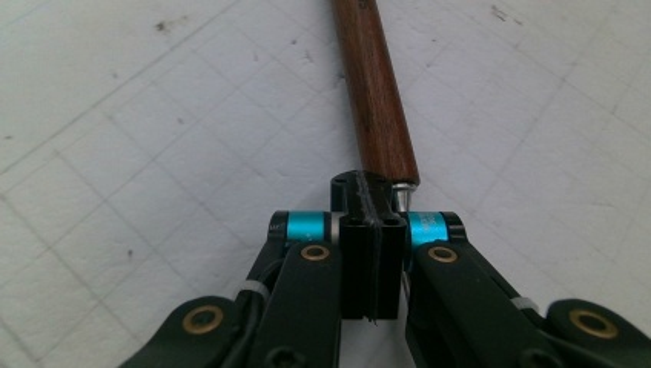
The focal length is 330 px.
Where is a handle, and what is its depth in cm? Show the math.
Location: (378, 115)
Endpoints: (350, 98), (397, 87)
Apparent size = sqrt((397 - 350)^2 + (98 - 87)^2) = 48 px
True size: about 1.4 cm
Depth = focal length * true size / apparent size = 330 * 1.4 / 48 = 9.6 cm
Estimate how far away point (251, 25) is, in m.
0.133
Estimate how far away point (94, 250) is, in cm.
9.9
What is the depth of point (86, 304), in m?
0.094
